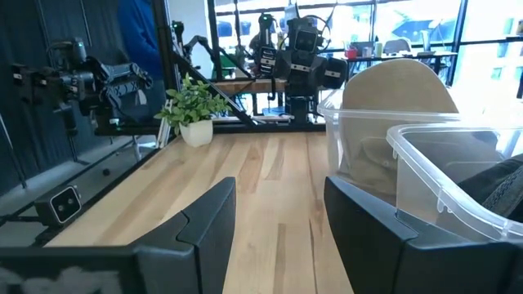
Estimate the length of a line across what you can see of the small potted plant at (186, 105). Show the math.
Physical size ≈ 13.8 cm
Opposite edges: (167, 90), (212, 126)
Apparent size = √((212 − 167)² + (126 − 90)²) = 58 px
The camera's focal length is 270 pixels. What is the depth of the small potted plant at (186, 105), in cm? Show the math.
Depth = focal length × physical size ÷ apparent size = 270 × 13.8 ÷ 58 = 64.2 cm
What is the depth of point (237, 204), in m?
0.433
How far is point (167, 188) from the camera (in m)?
0.497
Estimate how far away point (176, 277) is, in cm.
4.6
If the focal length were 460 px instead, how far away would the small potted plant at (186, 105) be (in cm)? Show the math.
Depth = focal length × physical size ÷ apparent size = 460 × 13.8 ÷ 58 = 109.4 cm
